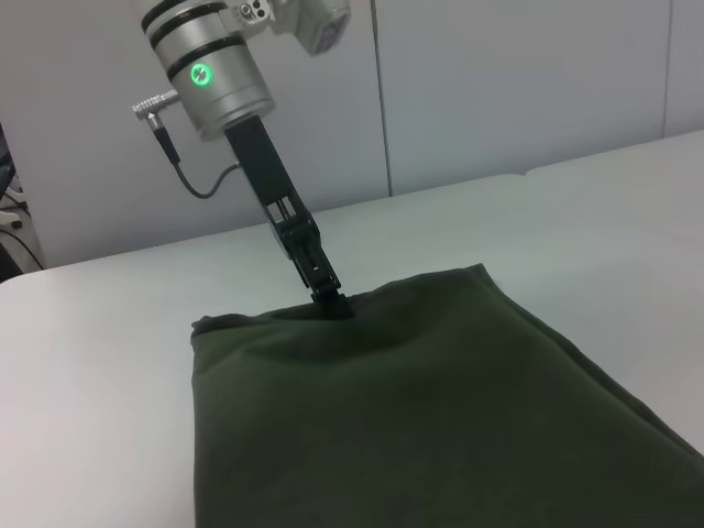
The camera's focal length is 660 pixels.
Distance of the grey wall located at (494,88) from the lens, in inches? 32 in
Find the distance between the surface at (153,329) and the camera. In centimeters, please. 54 cm
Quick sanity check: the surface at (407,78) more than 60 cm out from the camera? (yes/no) yes
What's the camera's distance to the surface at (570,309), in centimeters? 48 cm
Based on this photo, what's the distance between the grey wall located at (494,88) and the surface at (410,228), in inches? 10 in
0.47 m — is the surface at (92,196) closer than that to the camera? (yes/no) no
